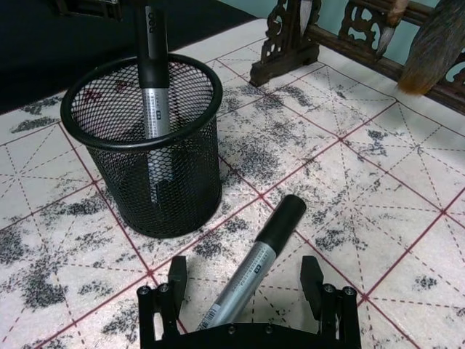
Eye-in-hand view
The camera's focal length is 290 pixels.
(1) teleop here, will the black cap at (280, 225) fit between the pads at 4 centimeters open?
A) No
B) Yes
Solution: B
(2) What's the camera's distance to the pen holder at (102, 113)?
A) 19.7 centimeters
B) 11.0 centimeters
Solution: A
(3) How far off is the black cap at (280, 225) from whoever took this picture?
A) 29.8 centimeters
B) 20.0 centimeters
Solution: B
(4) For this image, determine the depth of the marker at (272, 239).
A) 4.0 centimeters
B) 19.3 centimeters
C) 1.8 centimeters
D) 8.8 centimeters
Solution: B
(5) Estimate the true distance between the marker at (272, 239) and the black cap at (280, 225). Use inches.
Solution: 0.5 inches
